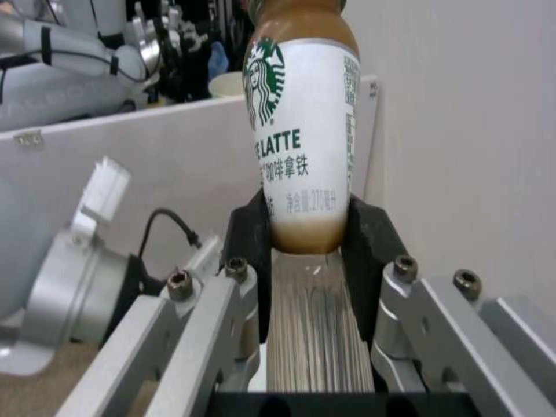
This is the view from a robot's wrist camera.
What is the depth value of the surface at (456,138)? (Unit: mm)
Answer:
647
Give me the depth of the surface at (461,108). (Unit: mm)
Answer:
621
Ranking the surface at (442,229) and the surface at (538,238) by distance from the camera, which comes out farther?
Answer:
surface at (442,229)
